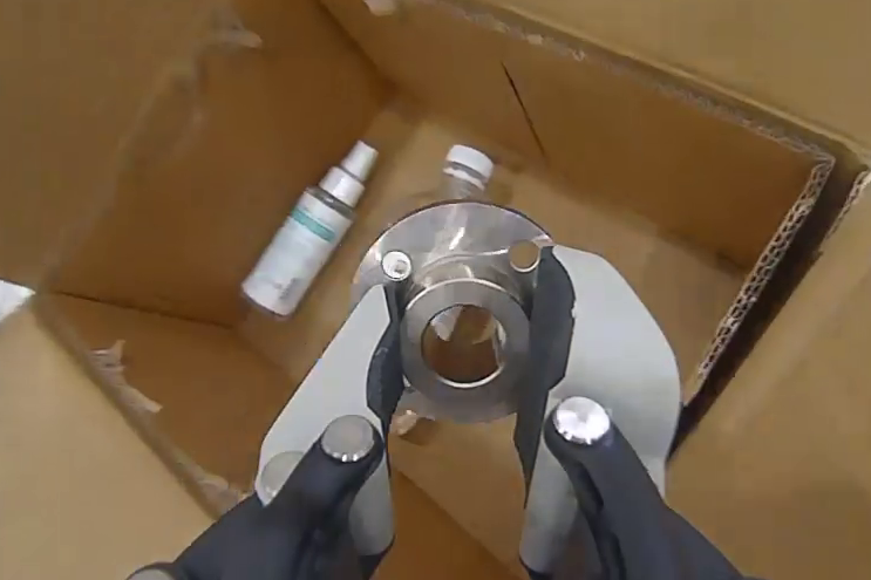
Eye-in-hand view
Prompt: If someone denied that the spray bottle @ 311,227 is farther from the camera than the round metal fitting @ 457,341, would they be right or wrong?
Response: wrong

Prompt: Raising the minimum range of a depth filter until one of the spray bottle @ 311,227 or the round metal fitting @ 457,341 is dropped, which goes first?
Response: the round metal fitting

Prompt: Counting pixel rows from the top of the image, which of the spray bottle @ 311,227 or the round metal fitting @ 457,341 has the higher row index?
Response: the round metal fitting

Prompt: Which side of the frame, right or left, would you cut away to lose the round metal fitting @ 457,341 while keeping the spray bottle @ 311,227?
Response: right

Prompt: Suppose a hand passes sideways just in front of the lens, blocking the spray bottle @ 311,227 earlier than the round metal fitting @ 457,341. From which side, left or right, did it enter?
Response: left

